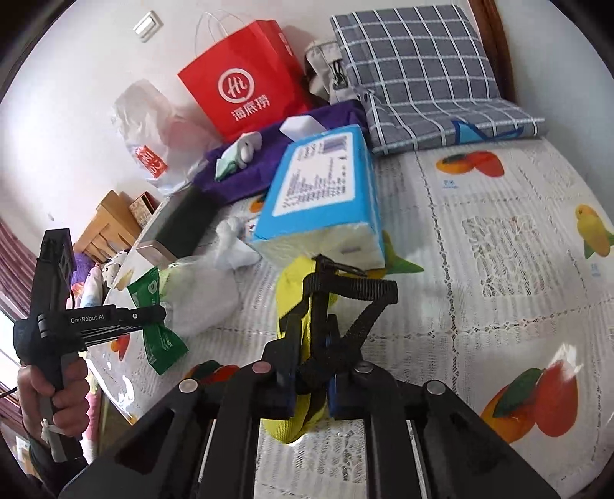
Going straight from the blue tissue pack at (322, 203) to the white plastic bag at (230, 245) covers 0.15 meters.
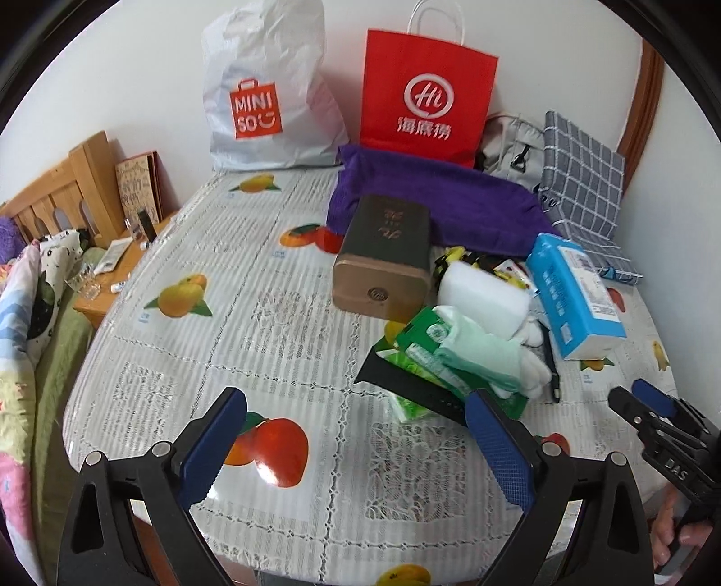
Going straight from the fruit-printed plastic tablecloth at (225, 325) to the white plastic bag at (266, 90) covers 0.34 meters.
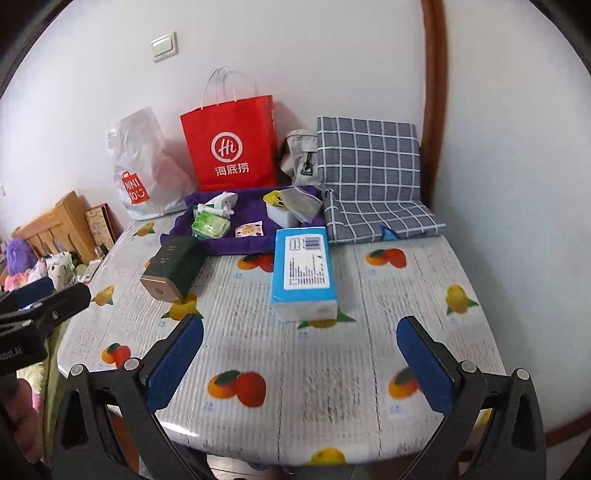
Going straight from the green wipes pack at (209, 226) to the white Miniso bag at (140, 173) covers 0.27 meters.
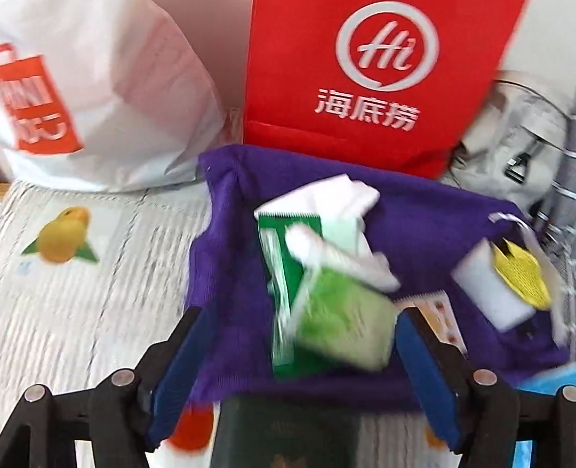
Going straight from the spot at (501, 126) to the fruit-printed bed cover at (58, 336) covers 0.48 meters.
